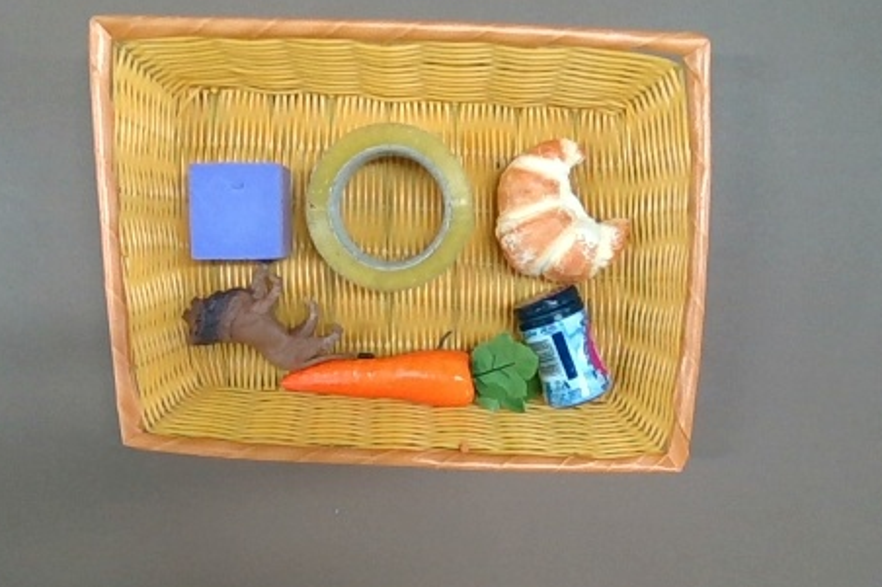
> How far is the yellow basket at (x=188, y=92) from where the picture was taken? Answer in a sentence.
Looking through the camera, the yellow basket at (x=188, y=92) is about 20.8 inches away.
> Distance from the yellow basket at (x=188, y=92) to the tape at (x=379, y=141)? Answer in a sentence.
The 3D distance between the tape at (x=379, y=141) and the yellow basket at (x=188, y=92) comes to 5.7 inches.
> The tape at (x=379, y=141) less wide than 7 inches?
yes
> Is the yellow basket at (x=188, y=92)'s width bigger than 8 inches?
yes
